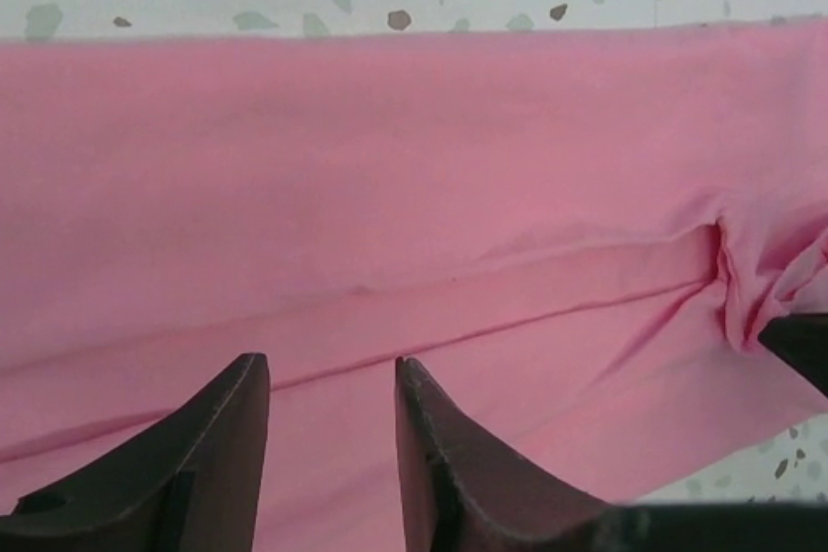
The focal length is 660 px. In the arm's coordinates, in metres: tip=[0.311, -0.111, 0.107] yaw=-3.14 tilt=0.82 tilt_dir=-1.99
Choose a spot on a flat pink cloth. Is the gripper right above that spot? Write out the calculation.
Flat pink cloth: pixel (323, 170)
Going straight down, the gripper lands at: (229, 298)
Offset right in the picture ≈ 0.036 m
Offset up in the picture ≈ 0.047 m
Picture right, in the arm's axes = (cos(yaw), sin(yaw)) = (cos(-3.14), sin(-3.14)) = (-1.000, -0.002)
Picture up, in the arm's axes = (-sin(yaw), cos(yaw)) = (0.002, -1.000)
Move = offset right · picture right + offset up · picture up = 0.036 · (-1.000, -0.002) + 0.047 · (0.002, -1.000) = (-0.036, -0.047) m
Goal = tip + move = (0.311, -0.111) + (-0.036, -0.047) = (0.275, -0.158) m
Distance to move = √((-0.036)² + (-0.047)²) = 0.059 m
Lined up (within 0.02 m)? 0.059 ≥ 0.02, so no
